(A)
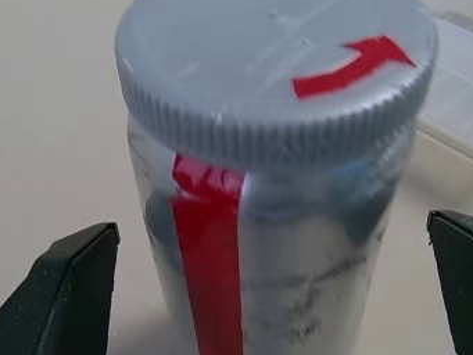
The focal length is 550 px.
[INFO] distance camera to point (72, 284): 0.095 m
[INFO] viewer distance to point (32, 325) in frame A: 0.084 m
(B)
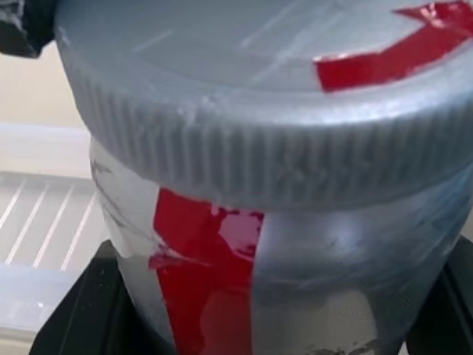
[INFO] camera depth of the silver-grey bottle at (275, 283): 0.066 m
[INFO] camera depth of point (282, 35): 0.059 m
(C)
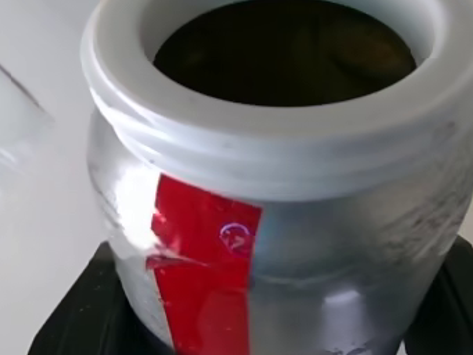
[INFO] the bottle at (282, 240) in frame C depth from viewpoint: 0.063 m
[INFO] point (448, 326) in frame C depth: 0.086 m
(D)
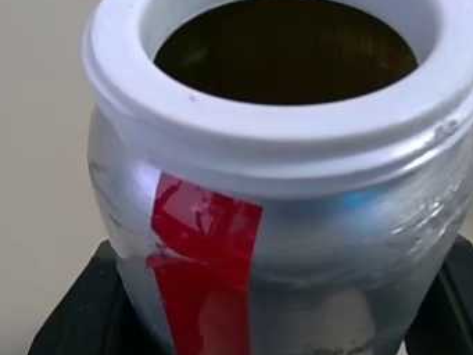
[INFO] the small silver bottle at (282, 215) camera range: 0.062 m
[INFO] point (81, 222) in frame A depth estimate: 0.219 m
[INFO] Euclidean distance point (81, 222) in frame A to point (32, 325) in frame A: 0.138 m
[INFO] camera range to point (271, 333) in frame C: 0.074 m
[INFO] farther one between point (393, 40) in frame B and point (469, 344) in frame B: Point (469, 344) in frame B
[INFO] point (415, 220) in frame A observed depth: 0.210 m
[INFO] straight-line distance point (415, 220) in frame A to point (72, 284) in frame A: 0.151 m
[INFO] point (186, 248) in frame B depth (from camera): 0.066 m
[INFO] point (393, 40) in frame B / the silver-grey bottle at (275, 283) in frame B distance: 0.030 m
